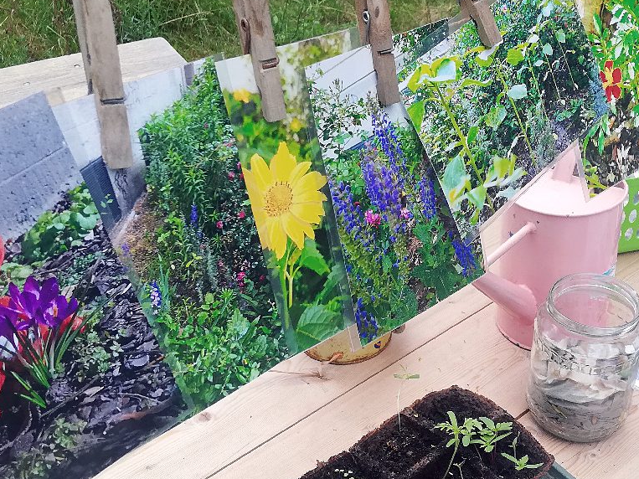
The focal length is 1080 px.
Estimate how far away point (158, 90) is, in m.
0.455
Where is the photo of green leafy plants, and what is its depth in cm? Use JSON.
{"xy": [201, 249], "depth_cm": 48.0}
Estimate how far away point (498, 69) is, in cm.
55.9
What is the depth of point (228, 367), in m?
0.495
